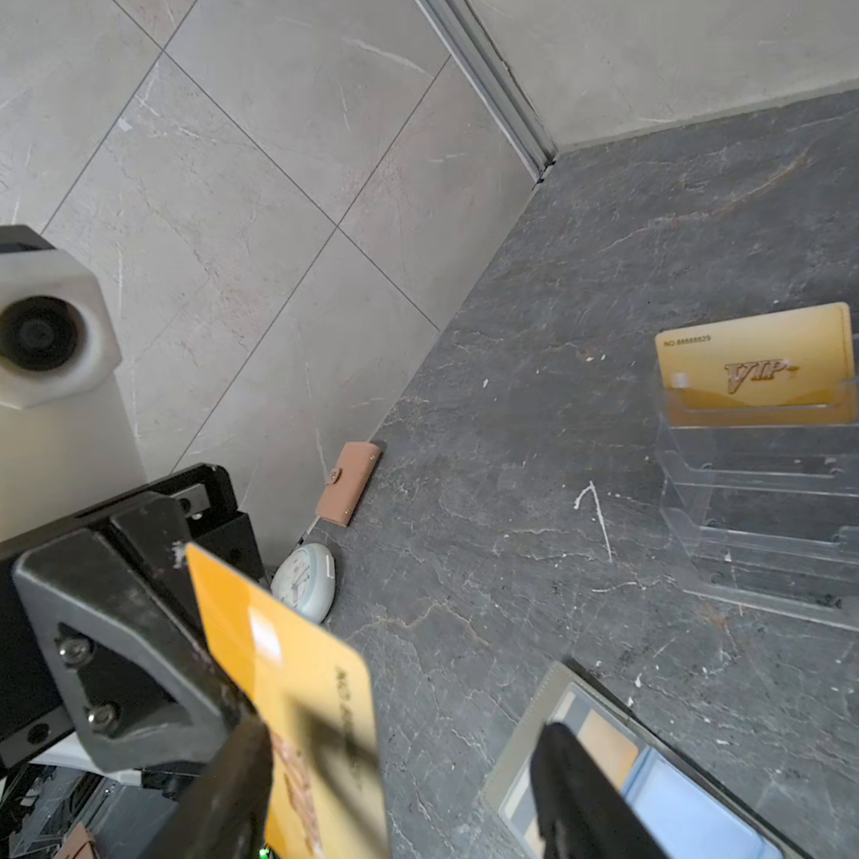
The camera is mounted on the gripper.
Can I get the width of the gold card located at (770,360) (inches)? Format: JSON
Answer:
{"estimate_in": 2.1}
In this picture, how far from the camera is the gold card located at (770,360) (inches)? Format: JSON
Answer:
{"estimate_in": 10.4}
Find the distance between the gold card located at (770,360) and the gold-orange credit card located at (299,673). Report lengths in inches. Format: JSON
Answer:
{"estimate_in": 11.1}
